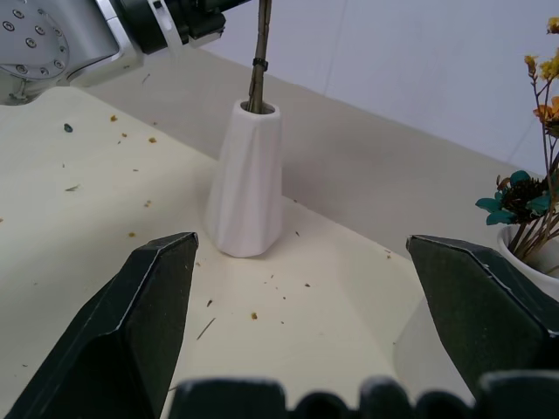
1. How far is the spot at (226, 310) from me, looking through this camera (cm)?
30.4cm
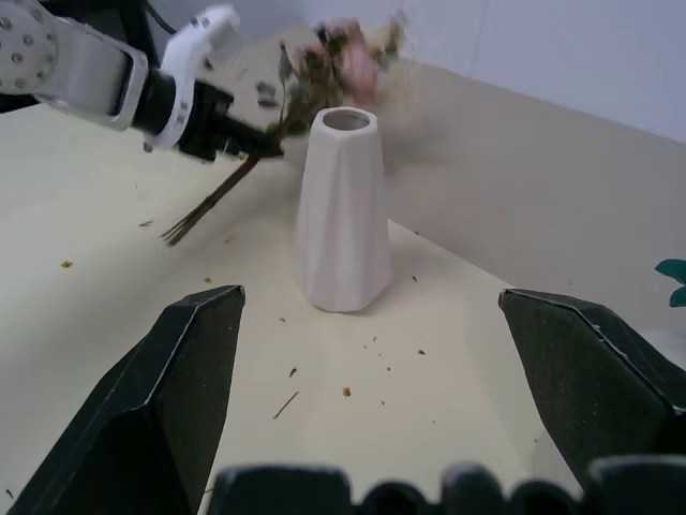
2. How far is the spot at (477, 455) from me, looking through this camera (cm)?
26.4cm
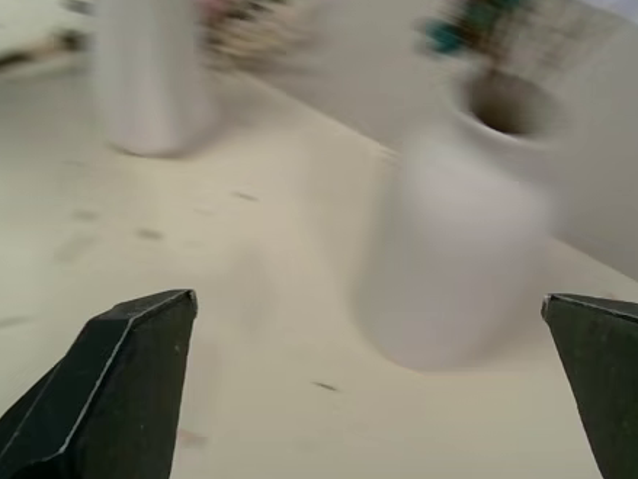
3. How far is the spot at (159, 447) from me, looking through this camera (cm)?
8.1cm
